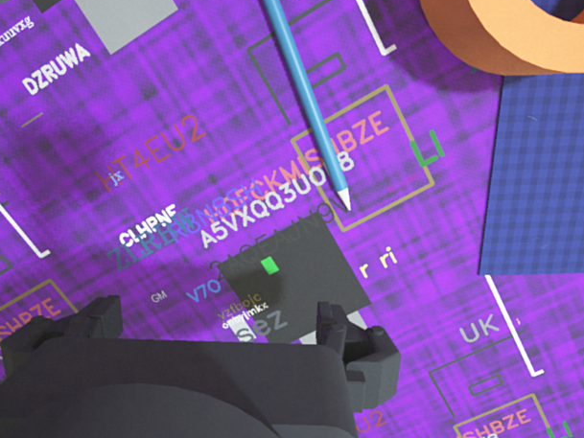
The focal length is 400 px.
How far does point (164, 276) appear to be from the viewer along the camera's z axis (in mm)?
239

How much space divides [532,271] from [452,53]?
0.442ft

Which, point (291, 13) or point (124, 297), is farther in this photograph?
point (124, 297)

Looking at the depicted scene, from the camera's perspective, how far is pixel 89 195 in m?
0.223

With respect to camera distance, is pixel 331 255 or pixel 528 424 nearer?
pixel 331 255

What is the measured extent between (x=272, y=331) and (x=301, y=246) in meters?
0.060

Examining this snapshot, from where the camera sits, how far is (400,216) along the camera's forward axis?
0.226 m

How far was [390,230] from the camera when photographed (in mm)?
228

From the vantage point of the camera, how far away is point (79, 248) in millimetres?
233

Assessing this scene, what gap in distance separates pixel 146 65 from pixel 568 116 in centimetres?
21.9

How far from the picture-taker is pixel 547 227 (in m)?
0.225

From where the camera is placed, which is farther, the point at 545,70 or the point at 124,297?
the point at 124,297

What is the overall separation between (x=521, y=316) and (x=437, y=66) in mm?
160

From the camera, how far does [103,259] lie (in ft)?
0.773

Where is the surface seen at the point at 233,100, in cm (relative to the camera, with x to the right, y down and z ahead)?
(-3.1, -6.2, 20.6)

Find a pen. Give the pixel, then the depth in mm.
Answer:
(304, 89), 197 mm

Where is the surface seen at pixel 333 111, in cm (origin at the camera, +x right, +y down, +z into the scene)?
(2.2, -5.6, 20.7)

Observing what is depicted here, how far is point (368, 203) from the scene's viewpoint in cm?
22.3
